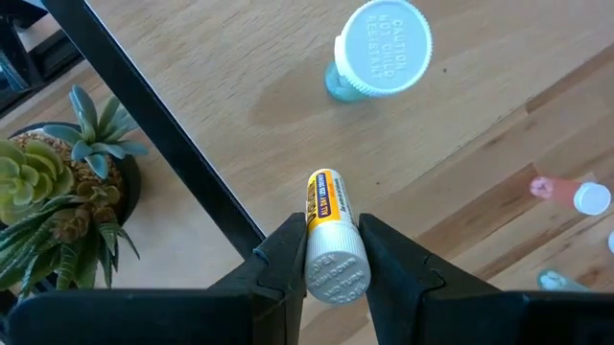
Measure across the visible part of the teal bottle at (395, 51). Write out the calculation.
Actual span ~ 2.8 cm
Edge pixels: (334, 51), (432, 51)
Apparent span = 432 - 334 = 98 px
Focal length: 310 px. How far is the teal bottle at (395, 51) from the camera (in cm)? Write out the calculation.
Distance from the camera = focal length * actual span / apparent span = 310 * 2.8 / 98 = 8.9 cm
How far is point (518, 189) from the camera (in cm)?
31.5
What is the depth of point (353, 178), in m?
0.154
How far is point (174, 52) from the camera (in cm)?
14.3
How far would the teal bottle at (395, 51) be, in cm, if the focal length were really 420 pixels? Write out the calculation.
Distance from the camera = focal length * actual span / apparent span = 420 * 2.8 / 98 = 12.0 cm
